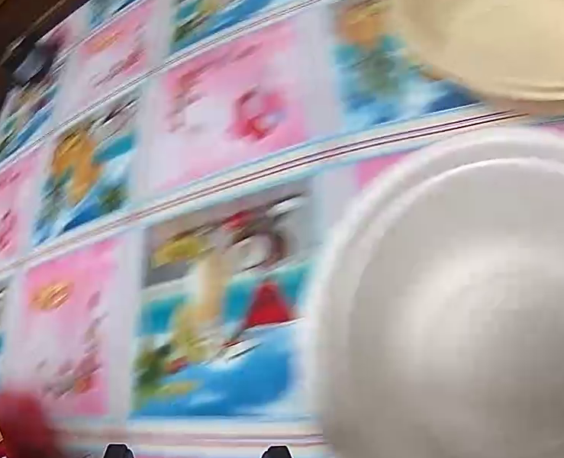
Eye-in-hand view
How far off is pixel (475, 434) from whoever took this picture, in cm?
17.1
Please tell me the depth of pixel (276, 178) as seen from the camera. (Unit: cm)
27.5
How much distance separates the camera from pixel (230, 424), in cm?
22.3
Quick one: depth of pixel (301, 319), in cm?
23.1
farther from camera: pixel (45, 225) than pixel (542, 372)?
Yes
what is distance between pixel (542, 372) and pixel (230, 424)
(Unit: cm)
15.5
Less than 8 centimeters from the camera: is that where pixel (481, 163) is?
No
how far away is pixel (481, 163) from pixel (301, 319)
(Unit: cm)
11.6
